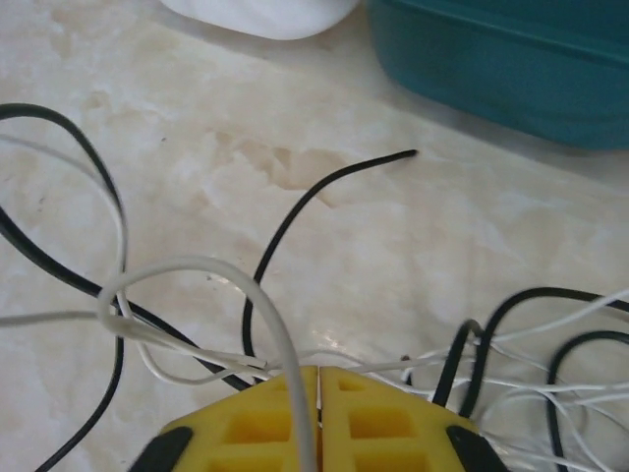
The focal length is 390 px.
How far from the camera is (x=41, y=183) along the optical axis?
224 millimetres

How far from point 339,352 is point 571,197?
0.118 meters

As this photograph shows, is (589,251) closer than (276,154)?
Yes

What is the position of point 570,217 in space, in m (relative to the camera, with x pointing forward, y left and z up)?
(0.159, -0.106, 0.009)

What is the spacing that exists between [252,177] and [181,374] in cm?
9.9

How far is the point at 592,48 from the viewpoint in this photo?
11.0cm

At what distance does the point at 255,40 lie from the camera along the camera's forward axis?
0.225 meters

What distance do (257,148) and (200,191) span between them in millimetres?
36

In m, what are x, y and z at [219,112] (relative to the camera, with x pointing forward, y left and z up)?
(0.214, 0.053, 0.071)

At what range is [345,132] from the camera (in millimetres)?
194

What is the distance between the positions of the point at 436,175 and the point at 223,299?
4.47 inches

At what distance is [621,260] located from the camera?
5.92 inches

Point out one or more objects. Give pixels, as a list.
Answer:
- white cable [247,286]

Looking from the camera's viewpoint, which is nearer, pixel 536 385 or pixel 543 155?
pixel 536 385

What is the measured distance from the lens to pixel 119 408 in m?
0.172

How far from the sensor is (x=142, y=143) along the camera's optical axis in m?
0.219

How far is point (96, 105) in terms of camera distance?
0.235 meters

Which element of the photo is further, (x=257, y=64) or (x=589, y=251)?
(x=257, y=64)
